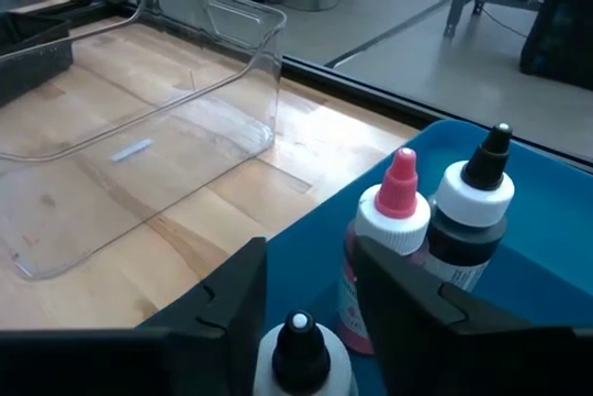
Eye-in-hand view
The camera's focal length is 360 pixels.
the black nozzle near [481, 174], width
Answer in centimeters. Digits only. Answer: 1.1
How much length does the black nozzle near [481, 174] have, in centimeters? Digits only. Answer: 2.3
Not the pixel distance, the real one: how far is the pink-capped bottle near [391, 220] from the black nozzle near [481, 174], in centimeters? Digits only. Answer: 4.2
